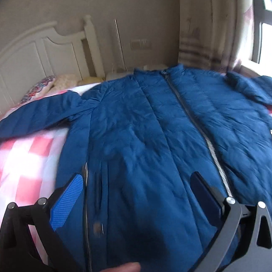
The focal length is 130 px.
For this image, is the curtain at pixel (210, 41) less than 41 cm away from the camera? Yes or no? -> no
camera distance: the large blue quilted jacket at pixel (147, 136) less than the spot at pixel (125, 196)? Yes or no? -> no
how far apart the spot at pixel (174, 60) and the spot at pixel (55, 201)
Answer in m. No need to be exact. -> about 1.29 m
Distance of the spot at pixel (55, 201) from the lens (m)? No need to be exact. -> about 0.06 m
